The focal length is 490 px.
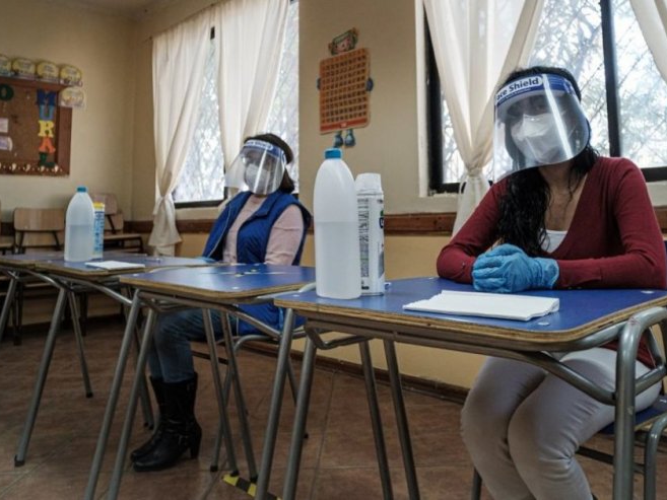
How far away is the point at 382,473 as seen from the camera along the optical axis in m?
1.25

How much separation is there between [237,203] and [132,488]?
1103 mm

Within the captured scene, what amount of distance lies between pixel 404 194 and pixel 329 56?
980mm

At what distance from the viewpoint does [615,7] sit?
5.86 feet

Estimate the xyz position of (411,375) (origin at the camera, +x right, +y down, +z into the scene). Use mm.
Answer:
(385, 610, 2349)

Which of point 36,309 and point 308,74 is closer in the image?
point 308,74

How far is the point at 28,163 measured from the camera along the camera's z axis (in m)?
4.25

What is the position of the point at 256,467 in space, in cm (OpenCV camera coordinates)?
(-24, 69, 160)

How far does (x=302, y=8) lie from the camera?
2.98 metres

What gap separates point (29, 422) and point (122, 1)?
3.87m

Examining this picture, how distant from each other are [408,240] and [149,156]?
9.90 feet

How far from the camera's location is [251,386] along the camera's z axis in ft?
8.36

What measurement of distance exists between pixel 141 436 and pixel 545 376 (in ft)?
5.36

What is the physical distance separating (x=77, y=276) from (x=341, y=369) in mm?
1468

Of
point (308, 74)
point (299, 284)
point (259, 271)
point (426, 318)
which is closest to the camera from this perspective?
point (426, 318)

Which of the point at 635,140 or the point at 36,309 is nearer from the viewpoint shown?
the point at 635,140

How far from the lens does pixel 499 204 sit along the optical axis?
46.7 inches

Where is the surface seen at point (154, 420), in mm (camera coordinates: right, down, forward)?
(-720, 698, 2099)

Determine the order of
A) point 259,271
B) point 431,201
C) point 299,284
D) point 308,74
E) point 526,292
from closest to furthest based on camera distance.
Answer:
1. point 526,292
2. point 299,284
3. point 259,271
4. point 431,201
5. point 308,74

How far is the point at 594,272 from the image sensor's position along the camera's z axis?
86cm

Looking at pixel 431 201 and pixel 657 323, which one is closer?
pixel 657 323

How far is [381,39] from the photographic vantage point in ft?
8.26

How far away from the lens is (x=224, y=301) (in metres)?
1.04
